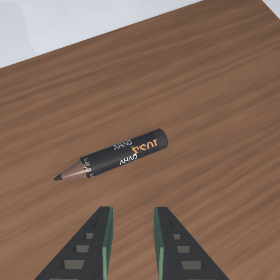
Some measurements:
The distance from the camera to the marker at (116,156) is 18.2 centimetres.
The distance from the camera to the spot at pixel (213,231) is 18.7 centimetres.
The distance from the camera to the spot at pixel (17,159) is 18.9 centimetres.
The distance from the camera to the spot at pixel (134,247) is 17.6 centimetres.
The distance from the camera to the spot at pixel (271,248) is 18.8 centimetres.
The distance from the camera to the spot at pixel (118,45) is 24.1 centimetres.
In this image, the depth of the spot at pixel (130,33) is roughly 24.9 centimetres.
The segment joining the marker at (116,156) and the spot at pixel (213,231) has a length of 9.3 centimetres.
